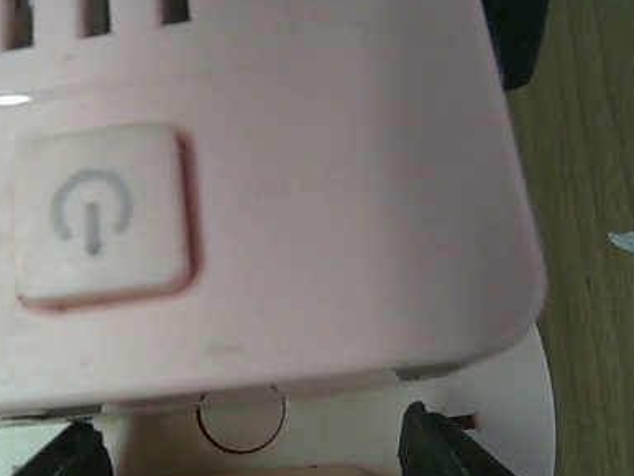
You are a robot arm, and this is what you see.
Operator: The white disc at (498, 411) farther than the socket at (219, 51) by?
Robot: It's 60 mm deeper.
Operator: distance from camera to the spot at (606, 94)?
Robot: That's 163 mm.
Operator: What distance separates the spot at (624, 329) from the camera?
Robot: Its depth is about 145 mm.
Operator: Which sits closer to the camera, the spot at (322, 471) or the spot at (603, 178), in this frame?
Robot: That's the spot at (322, 471).
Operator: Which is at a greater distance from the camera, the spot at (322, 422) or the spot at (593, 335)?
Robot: The more distant is the spot at (593, 335).
